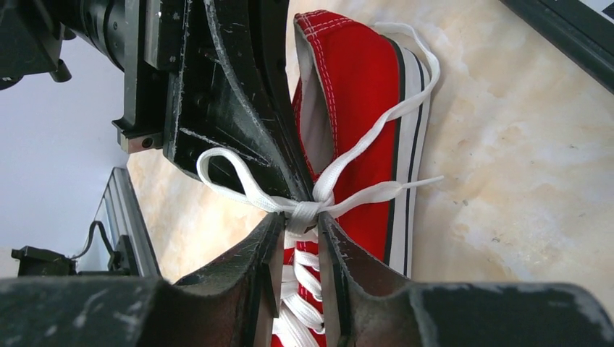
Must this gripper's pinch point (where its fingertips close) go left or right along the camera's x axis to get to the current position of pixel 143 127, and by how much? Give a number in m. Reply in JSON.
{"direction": "left", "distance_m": 0.079}

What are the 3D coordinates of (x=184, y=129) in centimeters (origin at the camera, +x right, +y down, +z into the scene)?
(-6.1, -2.3, 15.5)

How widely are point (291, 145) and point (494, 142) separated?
0.101 metres

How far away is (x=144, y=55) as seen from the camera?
0.142m

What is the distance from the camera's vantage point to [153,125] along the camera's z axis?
0.528 ft

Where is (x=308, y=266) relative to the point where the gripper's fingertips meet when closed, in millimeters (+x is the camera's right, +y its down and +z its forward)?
(5, 31, 28)

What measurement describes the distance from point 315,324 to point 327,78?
13.2 centimetres

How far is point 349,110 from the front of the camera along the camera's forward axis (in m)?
0.172

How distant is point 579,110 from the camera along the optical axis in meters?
0.133

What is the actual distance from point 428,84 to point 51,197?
0.742 metres

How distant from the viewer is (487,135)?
15.7cm

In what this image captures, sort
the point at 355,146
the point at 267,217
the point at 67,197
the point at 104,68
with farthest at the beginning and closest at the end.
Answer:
the point at 67,197
the point at 104,68
the point at 355,146
the point at 267,217

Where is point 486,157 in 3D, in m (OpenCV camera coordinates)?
(0.090, -0.009, 0.156)

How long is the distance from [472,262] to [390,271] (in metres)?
0.094

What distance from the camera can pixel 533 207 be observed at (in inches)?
5.44

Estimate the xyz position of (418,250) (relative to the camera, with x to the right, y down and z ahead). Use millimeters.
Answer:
(61, 41, 172)

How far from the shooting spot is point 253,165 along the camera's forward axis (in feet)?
0.494

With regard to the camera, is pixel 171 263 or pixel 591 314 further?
pixel 171 263

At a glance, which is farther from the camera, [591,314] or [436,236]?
[436,236]

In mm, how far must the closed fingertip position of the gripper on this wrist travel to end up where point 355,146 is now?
45

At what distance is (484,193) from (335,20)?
0.385ft

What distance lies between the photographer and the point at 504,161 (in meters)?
0.150

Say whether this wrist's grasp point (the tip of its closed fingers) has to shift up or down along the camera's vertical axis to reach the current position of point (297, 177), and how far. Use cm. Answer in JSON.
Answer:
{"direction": "up", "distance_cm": 2.0}

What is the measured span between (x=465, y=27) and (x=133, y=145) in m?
0.194

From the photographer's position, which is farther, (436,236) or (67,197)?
(67,197)

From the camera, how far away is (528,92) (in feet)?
0.485

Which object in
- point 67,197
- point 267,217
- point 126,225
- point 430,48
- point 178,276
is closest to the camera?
point 267,217
